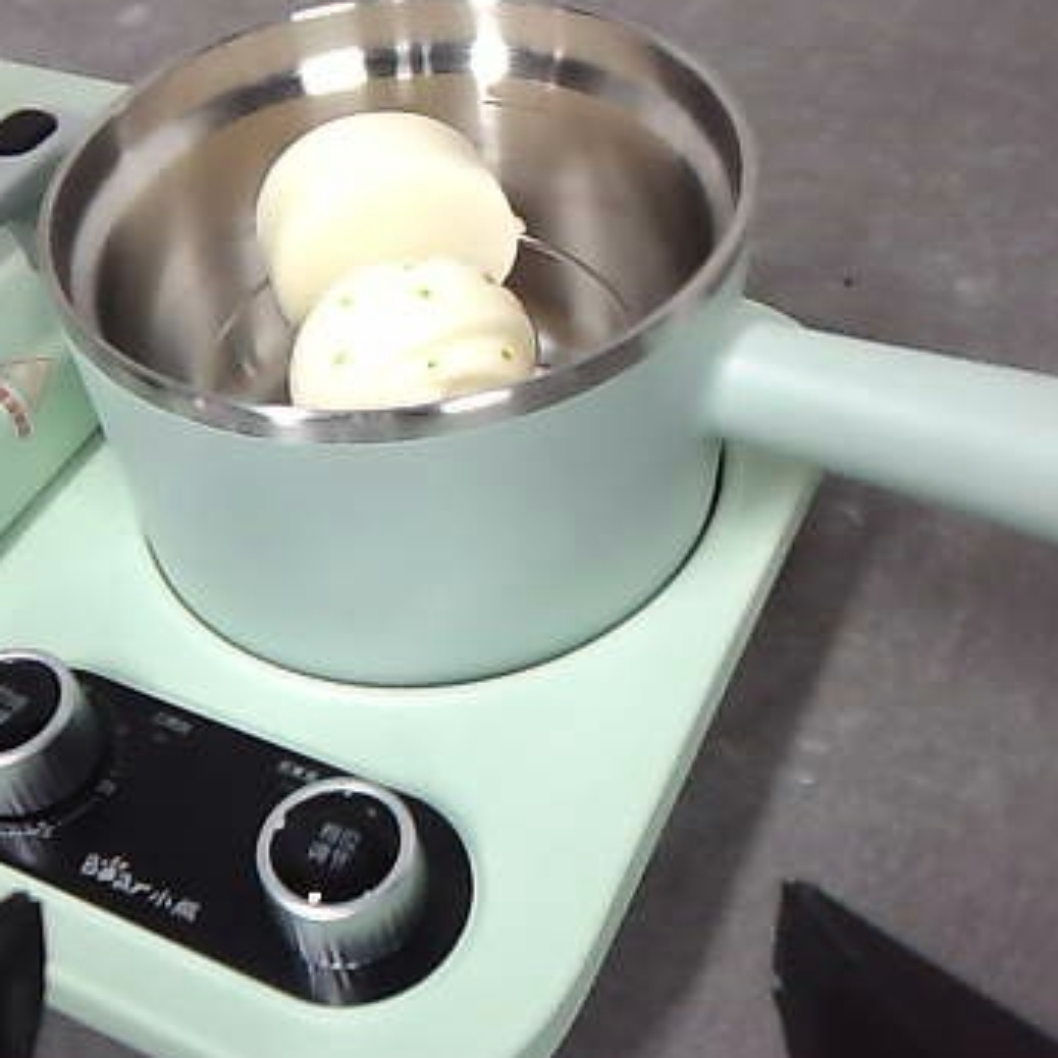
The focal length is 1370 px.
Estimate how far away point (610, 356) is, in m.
0.260
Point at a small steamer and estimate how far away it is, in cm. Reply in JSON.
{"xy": [438, 506], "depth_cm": 27.4}
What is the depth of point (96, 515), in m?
0.367
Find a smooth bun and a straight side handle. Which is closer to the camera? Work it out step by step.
Smooth bun: pixel (374, 191), depth ≈ 33.2 cm
Straight side handle: pixel (928, 423), depth ≈ 27.1 cm
Comparison: 27.1 < 33.2
Answer: straight side handle
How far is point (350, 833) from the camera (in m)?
0.275
